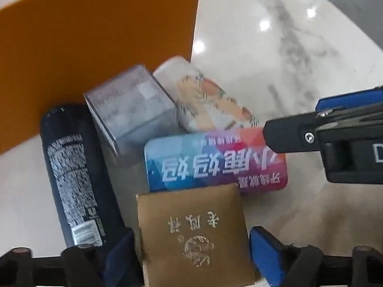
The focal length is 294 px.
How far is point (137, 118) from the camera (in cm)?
16.4
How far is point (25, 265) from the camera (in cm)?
7.9
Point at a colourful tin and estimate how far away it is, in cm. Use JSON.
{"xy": [213, 159], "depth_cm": 15.6}
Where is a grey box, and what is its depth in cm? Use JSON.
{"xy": [132, 113], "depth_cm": 16.5}
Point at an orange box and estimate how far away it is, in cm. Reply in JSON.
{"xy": [41, 67], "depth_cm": 14.7}
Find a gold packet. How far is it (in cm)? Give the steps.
Position in the image: (194, 238)
Opposite edges: (140, 248), (247, 234)
Size in pixels = sqrt((247 - 140)**2 + (248 - 234)**2) = 108 px
True size ~ 5.1 cm
Distance = focal length * true size / size in pixels = 294 * 5.1 / 108 = 13.9 cm
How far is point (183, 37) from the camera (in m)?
0.20
